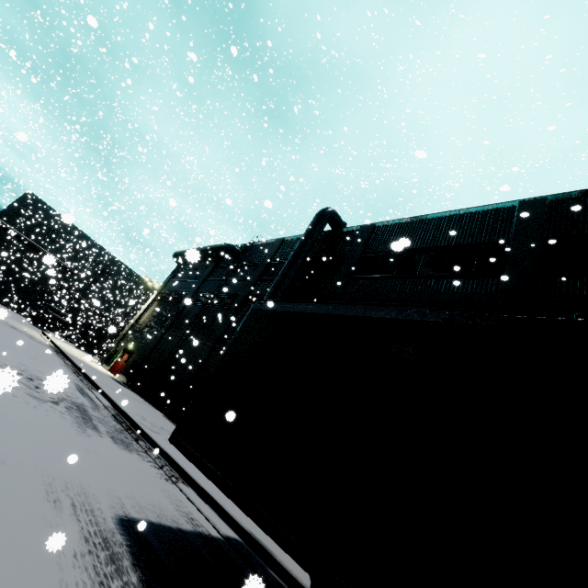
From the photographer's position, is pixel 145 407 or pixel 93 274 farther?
pixel 93 274

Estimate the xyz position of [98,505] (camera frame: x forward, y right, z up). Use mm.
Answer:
(4359, -2895, -3140)

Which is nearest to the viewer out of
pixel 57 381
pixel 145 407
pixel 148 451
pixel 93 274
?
pixel 57 381

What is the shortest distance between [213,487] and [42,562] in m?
5.53

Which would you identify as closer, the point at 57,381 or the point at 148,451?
the point at 57,381

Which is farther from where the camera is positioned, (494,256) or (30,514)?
(494,256)

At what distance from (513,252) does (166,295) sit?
1151 inches

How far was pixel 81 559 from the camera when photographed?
10.4 feet

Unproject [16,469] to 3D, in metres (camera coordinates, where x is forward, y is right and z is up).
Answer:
(4.12, -3.90, -2.45)

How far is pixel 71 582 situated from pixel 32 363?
1308 centimetres

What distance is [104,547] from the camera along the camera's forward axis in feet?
11.6

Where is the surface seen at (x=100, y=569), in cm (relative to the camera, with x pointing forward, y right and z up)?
(315, -207, -295)

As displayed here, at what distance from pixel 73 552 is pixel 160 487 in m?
3.69

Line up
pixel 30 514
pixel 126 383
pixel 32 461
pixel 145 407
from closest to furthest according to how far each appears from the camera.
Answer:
pixel 30 514 → pixel 32 461 → pixel 145 407 → pixel 126 383

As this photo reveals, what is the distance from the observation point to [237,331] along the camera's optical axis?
5637 mm

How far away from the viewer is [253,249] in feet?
85.4

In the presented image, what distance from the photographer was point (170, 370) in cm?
2080

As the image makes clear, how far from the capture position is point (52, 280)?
10.1m

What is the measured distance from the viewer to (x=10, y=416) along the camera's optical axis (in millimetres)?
5770

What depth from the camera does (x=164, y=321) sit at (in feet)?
88.1

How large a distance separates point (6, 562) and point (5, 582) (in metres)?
0.24

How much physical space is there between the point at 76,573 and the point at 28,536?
67cm

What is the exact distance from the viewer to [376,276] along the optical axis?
15.3 metres
